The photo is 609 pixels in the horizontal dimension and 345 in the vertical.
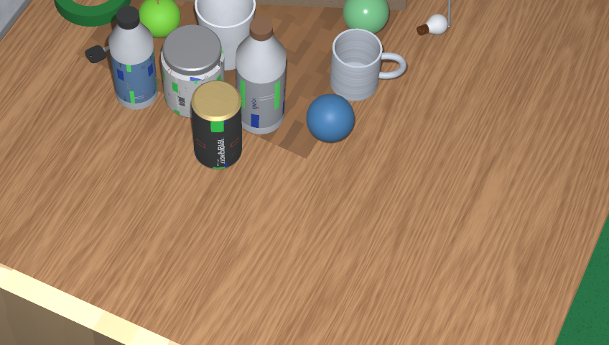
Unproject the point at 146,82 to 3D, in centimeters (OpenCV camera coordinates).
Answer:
(-21.7, -12.4, 189.6)

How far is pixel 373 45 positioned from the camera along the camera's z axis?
194.1cm

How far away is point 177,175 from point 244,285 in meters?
0.193

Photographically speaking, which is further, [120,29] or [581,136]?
[581,136]

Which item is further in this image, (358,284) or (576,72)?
(576,72)

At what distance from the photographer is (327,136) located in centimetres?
188.0

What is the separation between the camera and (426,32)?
6.609 ft

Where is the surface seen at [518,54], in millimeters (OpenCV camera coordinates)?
(312, -173, 2015)

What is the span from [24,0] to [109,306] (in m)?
0.938

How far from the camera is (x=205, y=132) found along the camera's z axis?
1.816 m

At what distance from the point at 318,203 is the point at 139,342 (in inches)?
29.33

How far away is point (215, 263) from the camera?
1810mm

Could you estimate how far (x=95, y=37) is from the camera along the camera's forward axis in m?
2.007

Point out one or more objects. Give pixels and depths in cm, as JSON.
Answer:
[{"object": "ball", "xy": [365, 14], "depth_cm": 197.3}, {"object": "mug", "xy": [360, 64], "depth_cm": 199.0}]

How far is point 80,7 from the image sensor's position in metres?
2.005

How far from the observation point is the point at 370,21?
1.978 meters

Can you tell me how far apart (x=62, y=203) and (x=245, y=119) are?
0.274 metres
